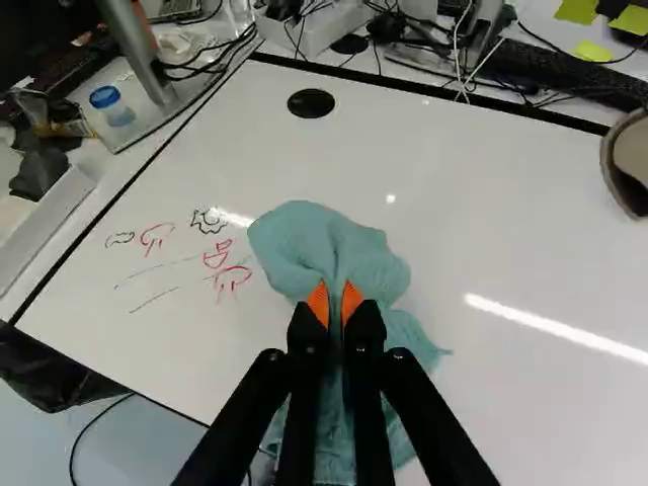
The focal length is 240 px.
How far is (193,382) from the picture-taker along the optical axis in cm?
25.0

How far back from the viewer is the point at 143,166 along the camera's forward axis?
454mm

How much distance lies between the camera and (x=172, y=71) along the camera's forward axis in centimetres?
53.7

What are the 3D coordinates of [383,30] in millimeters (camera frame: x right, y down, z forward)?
(110, -483, 521)

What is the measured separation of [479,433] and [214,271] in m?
0.338

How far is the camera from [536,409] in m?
0.238

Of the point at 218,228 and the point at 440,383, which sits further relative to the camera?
the point at 218,228

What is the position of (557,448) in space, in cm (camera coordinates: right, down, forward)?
(21.7, 19.0, 22.3)

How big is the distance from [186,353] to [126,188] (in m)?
0.357

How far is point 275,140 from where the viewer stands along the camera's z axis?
1.353ft

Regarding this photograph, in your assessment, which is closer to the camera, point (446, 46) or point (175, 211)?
point (175, 211)

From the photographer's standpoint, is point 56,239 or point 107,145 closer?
point 56,239

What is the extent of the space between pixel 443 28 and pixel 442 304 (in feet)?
2.122

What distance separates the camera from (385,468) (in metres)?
0.078

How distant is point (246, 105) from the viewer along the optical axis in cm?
45.3

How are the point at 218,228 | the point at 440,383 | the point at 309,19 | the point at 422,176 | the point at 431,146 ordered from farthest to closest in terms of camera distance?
1. the point at 309,19
2. the point at 431,146
3. the point at 422,176
4. the point at 218,228
5. the point at 440,383

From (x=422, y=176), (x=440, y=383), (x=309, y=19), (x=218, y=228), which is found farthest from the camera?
(x=309, y=19)

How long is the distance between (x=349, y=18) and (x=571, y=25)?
592 mm

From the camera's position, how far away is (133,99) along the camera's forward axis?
1.753 ft

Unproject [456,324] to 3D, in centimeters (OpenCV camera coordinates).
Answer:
(14.2, 8.4, 27.7)

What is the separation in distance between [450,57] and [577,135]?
0.925 ft

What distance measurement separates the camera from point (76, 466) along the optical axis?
2.626 ft

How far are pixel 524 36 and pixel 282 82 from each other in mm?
592
